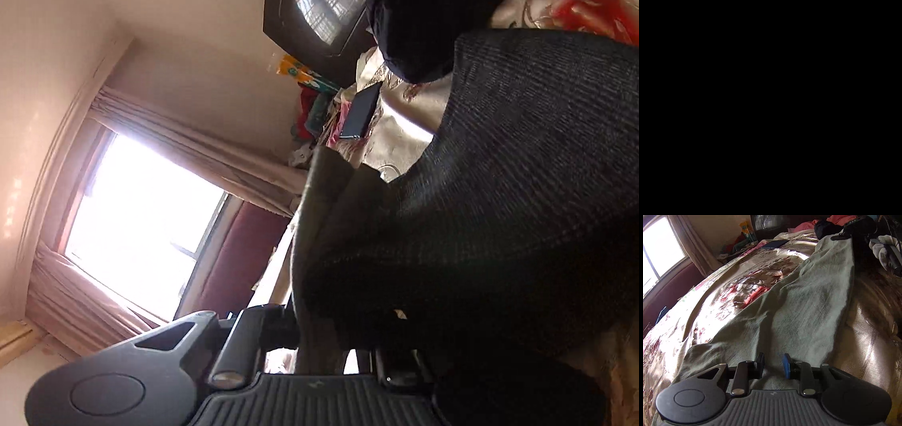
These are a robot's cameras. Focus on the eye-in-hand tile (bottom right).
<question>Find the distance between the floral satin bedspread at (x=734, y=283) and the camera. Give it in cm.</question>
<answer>42.9</answer>
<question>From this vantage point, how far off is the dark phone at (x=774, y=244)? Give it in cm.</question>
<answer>79.0</answer>
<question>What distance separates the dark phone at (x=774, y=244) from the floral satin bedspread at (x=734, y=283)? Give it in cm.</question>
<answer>62.9</answer>
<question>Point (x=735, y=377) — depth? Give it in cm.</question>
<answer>7.5</answer>
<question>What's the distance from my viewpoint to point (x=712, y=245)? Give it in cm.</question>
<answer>149.2</answer>
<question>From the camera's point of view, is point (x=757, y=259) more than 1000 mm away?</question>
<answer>No.</answer>
